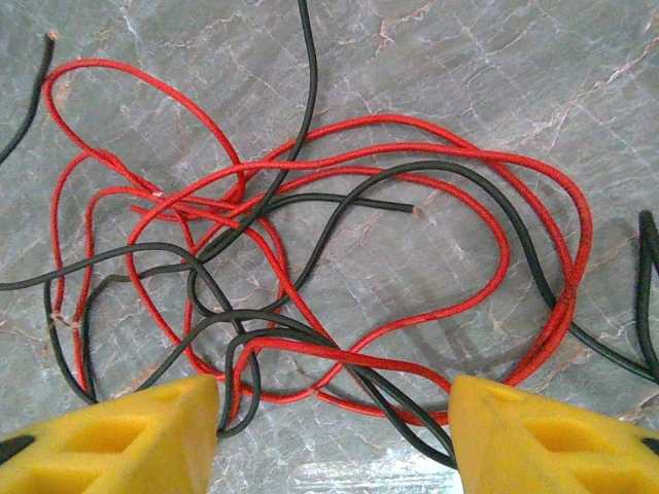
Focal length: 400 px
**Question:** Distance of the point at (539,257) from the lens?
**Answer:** Roughly 14.0 centimeters.

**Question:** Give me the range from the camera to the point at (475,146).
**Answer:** Depth: 14.8 centimeters.

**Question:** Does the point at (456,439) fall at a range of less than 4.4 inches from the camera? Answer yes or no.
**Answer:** yes

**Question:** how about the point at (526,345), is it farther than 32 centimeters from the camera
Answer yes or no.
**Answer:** no

